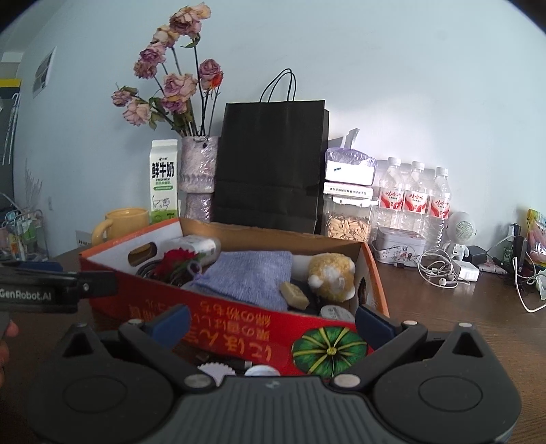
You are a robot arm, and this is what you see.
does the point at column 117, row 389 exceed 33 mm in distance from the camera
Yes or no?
Yes.
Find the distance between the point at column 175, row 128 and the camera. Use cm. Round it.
About 58 cm.
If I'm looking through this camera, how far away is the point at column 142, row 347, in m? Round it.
About 0.07 m.
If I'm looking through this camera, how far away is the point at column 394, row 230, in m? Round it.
About 0.51 m.
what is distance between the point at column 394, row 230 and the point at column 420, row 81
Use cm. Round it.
About 41 cm.
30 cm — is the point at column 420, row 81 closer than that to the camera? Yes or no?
No.
